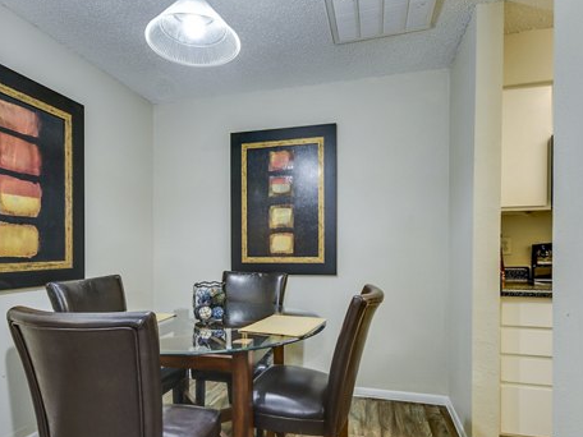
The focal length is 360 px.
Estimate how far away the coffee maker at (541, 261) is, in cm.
238.1
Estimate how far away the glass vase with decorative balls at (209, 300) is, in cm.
200.4
